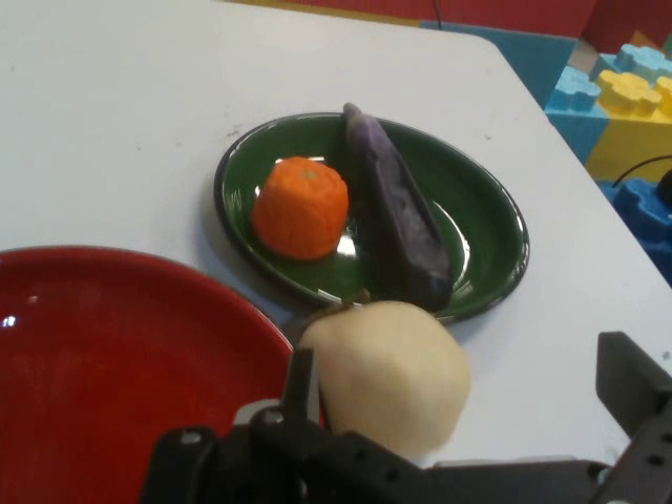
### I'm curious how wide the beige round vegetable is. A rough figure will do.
About 76 mm across.

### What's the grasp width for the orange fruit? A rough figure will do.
It's about 60 mm across.

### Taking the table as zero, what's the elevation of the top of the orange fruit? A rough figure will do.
Its top is 51 mm up.

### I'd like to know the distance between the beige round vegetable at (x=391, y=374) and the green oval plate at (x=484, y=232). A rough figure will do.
Approximately 209 mm.

